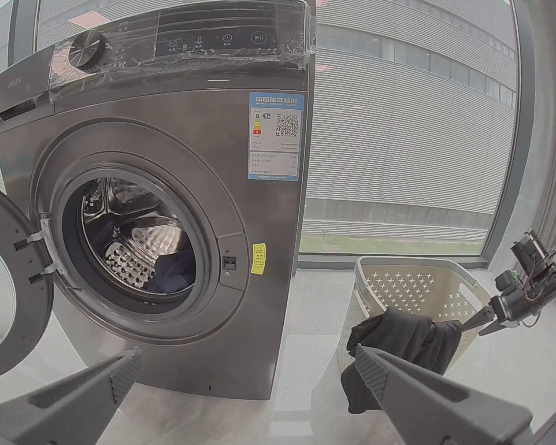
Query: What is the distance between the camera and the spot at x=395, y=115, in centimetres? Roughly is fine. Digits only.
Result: 102
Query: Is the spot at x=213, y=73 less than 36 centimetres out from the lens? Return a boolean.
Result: true
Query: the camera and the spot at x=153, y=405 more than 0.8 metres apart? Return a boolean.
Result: false
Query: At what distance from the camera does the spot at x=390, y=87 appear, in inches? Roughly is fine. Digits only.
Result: 38
